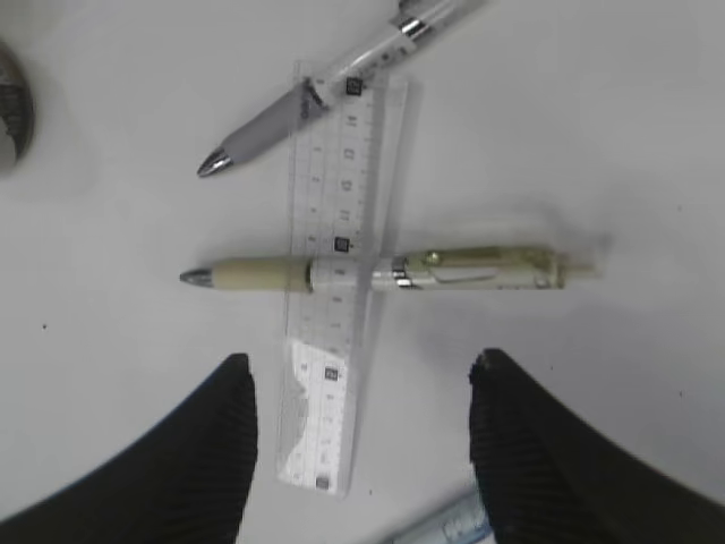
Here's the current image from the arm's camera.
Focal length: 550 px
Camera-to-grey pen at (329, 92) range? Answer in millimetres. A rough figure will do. 189 mm
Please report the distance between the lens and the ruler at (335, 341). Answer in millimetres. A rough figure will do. 209 mm
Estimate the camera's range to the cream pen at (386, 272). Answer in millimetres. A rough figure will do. 196 mm
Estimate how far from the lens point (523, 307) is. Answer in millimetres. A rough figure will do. 186 mm
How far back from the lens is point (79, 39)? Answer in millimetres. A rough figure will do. 214 mm
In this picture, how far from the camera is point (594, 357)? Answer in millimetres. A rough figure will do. 183 mm
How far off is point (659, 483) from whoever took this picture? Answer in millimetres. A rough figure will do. 71 mm
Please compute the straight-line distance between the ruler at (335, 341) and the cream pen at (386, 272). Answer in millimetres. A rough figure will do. 35 mm
